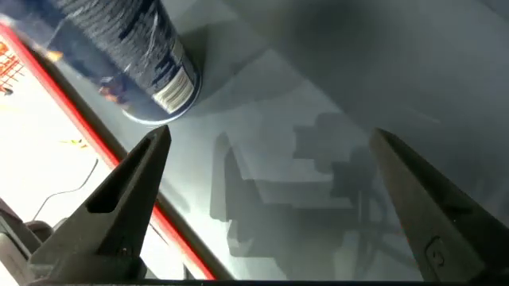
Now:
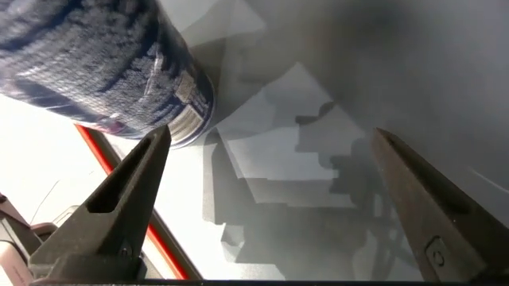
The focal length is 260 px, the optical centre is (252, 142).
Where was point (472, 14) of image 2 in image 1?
out of view
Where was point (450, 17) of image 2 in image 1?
out of view
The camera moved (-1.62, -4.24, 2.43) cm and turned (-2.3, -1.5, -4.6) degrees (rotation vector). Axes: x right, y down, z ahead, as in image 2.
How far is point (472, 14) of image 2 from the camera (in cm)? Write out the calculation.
Match in image 1: out of view, so can't triangulate
Depth by eye ≈ 17.9 cm
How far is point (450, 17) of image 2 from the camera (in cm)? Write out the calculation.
Match in image 1: out of view, so can't triangulate
Depth by eye ≈ 18.0 cm
